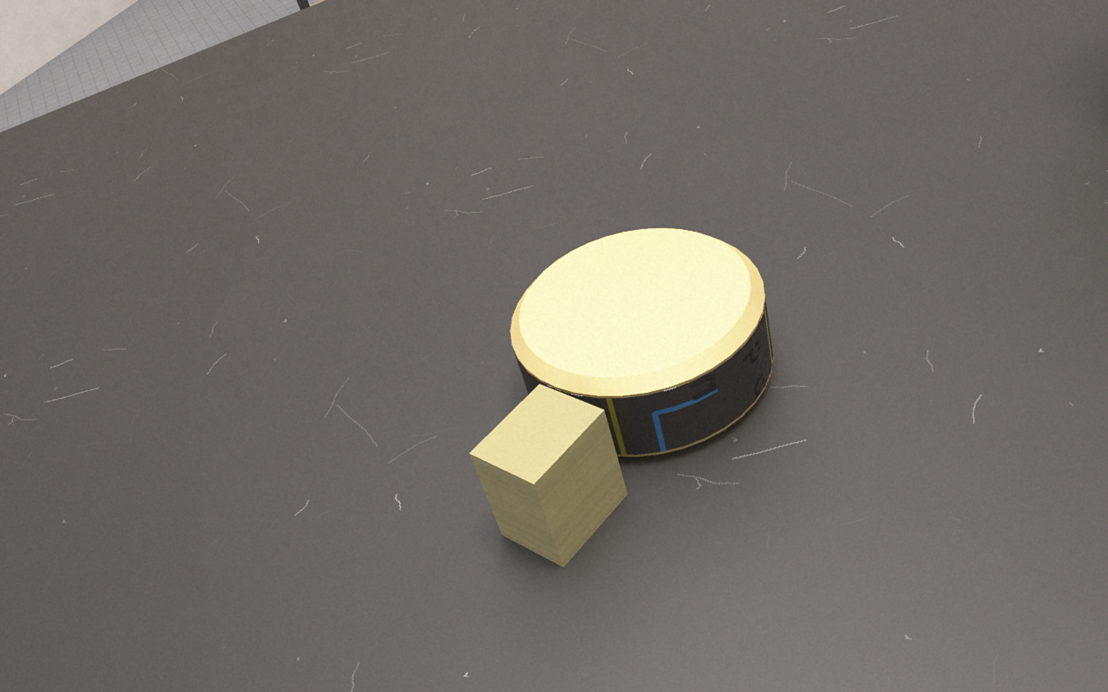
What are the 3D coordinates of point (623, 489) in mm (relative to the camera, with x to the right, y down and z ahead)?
(22, 44, 338)

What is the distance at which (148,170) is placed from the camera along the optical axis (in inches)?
23.68

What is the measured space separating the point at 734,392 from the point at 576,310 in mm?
59

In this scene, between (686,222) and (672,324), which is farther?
(686,222)

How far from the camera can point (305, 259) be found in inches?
19.38

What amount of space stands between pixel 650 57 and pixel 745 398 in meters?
0.275

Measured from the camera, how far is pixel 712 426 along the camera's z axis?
343 millimetres

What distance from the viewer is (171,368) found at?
45.0 cm

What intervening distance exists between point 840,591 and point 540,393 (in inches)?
4.05

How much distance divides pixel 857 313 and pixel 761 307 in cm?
5.3

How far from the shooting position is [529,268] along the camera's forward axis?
44.6 centimetres

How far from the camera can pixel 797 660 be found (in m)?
0.284

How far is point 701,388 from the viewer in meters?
0.332

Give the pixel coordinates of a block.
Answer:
(550, 473)

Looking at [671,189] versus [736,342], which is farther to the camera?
[671,189]

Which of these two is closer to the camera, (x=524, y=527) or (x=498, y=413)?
(x=524, y=527)

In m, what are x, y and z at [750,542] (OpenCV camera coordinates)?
(0.057, 0.057, 0.316)

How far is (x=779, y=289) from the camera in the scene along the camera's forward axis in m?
0.400
